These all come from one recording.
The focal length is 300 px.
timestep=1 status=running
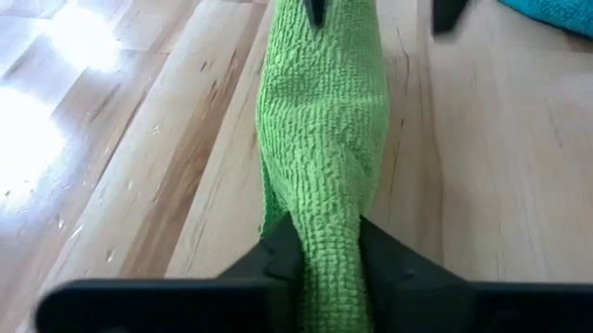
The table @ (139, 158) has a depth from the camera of 5.9in.
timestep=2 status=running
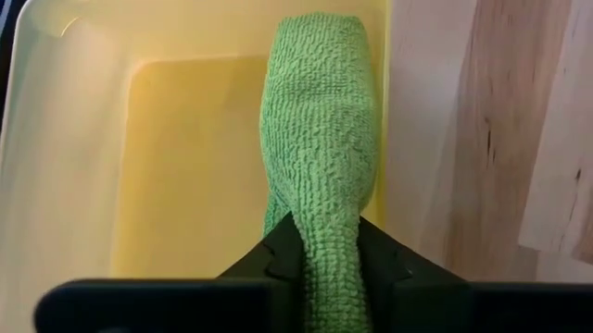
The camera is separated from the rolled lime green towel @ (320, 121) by 3.6in.
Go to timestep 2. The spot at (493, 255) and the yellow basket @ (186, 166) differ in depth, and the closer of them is the spot at (493, 255).
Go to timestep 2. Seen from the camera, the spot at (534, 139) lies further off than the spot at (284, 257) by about 2.8in.
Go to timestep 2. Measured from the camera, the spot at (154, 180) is 7.5in away.
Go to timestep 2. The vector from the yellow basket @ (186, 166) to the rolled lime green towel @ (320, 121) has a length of 4.7in.
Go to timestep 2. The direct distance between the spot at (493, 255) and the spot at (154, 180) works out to 7.6in.
